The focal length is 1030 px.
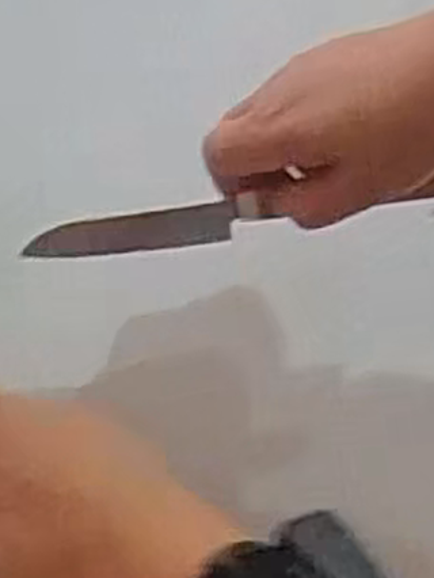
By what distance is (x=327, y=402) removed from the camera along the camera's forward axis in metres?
0.521

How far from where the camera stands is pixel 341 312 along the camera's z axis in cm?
54.5

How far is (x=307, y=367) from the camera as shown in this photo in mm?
530

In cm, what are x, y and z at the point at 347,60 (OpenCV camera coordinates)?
(5.5, -9.5, 42.5)

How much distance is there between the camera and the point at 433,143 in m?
0.424

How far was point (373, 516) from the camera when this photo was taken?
0.504m

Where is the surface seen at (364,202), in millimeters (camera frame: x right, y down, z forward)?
(62, -37, 438)

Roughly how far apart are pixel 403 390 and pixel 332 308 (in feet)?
0.180

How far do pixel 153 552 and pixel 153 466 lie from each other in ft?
0.108

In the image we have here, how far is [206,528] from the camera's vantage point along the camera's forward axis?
41.2 centimetres

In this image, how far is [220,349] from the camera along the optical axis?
531 mm

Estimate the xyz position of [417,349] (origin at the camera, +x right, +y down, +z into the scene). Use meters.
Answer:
(0.100, 0.029, 0.535)

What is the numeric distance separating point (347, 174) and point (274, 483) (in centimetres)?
16.0

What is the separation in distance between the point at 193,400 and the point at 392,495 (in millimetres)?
103

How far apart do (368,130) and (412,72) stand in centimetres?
2.9

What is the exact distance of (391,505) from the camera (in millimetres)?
506

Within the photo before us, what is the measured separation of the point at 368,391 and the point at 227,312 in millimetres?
81

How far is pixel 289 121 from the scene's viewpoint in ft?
1.401
